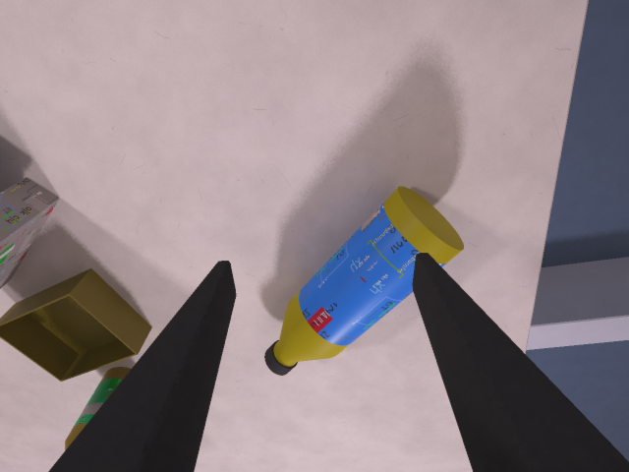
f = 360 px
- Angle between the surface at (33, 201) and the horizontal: 90 degrees
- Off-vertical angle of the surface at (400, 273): 85 degrees
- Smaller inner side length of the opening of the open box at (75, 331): 82 mm
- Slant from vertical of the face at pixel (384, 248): 48 degrees
